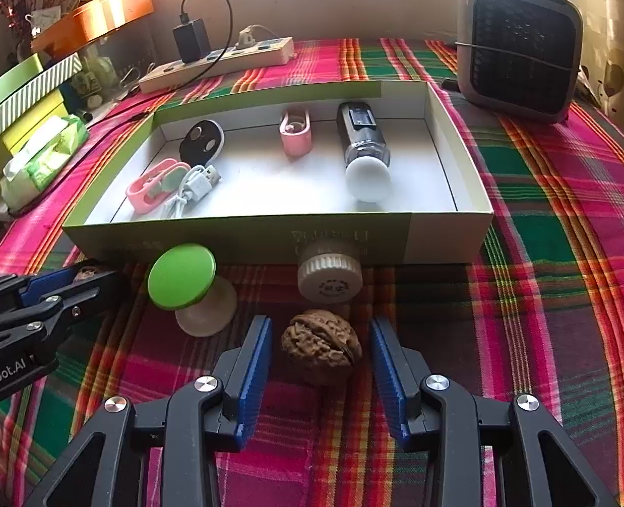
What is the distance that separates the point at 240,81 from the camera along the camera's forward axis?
1.098 feet

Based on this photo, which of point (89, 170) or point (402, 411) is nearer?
point (402, 411)

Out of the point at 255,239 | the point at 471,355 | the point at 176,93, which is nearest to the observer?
the point at 471,355

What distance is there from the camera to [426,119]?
218 millimetres

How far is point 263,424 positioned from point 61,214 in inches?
10.77

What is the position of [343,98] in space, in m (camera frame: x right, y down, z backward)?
(0.024, -0.121, -0.219)

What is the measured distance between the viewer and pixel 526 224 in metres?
0.150

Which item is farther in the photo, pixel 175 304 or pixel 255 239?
pixel 255 239

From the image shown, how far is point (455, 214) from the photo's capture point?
4.51 inches

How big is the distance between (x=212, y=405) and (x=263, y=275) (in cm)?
8.5

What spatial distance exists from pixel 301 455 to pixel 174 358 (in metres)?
0.073

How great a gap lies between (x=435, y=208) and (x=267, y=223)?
0.096 metres

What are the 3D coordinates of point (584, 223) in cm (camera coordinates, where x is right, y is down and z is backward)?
(17.8, -1.8, -14.3)

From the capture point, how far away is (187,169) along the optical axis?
0.673ft

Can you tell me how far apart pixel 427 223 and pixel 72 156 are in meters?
0.422

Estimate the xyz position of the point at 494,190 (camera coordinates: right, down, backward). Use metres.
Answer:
(0.116, -0.039, -0.170)

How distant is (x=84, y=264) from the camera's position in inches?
5.91

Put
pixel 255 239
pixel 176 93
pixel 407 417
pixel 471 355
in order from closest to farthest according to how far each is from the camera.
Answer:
1. pixel 407 417
2. pixel 471 355
3. pixel 255 239
4. pixel 176 93

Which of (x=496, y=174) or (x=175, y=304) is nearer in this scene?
(x=175, y=304)

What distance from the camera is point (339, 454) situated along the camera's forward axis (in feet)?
0.323

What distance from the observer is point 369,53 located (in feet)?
1.208

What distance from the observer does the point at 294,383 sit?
11.9 centimetres

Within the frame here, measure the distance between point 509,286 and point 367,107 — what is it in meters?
0.158
